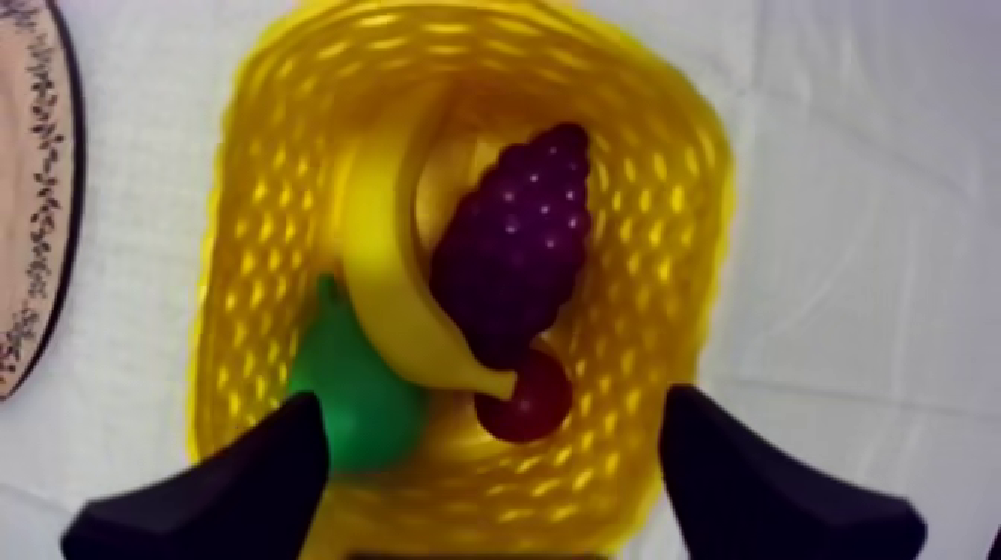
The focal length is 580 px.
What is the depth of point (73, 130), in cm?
22.6
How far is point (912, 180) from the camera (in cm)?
32.5
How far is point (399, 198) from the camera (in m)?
0.236
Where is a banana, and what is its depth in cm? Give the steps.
Location: (411, 331)
Edge pixels: (380, 113), (443, 387)
Size in the image = sqrt((443 - 380)^2 + (387 - 113)^2) = 281 px
True size: about 12.0 cm
Distance = focal length * true size / size in the image = 580 * 12.0 / 281 = 24.8 cm
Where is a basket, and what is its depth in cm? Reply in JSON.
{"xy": [544, 67], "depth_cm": 22.2}
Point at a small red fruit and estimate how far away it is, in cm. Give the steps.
Location: (523, 419)
Edge pixels: (491, 432), (563, 372)
Size in the image = sqrt((563 - 491)^2 + (432 - 372)^2) = 94 px
True size: about 4.3 cm
Distance = focal length * true size / size in the image = 580 * 4.3 / 94 = 26.5 cm
